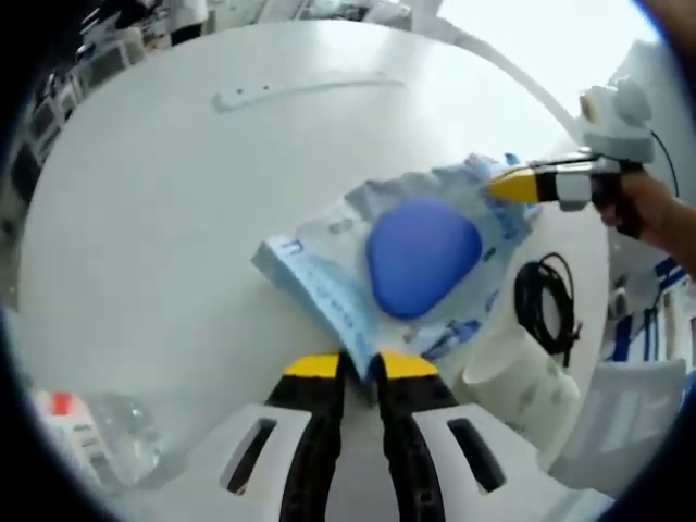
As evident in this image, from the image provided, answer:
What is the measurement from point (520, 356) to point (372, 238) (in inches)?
4.58

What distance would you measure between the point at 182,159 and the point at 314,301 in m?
0.183

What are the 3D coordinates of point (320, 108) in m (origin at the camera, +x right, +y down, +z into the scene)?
(-0.042, -0.163, 0.216)

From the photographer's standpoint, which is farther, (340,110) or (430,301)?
(340,110)

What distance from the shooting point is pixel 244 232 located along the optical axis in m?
0.141

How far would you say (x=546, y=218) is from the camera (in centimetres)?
25.2

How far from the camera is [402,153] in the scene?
0.212m

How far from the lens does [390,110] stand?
0.247 metres

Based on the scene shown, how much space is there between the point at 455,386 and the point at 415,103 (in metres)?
0.341

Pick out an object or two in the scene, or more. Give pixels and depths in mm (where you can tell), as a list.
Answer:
- black cable coil (549, 310)
- pale blue tissue pack (315, 265): 113 mm
- white power strip (294, 92): 220 mm
- white round table (163, 218): 127 mm
- paper cup (517, 381): 94 mm
- clear bottle (103, 435)

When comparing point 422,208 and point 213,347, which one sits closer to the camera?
point 213,347

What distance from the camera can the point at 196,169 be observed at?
0.492ft

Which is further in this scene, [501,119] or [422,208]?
[501,119]

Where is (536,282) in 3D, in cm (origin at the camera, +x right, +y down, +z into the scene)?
(17.5, 2.6, 17.7)

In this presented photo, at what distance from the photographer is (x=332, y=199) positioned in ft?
0.552

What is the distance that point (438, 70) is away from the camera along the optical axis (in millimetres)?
412

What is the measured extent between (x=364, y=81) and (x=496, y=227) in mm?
276

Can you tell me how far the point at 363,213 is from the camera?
153 mm
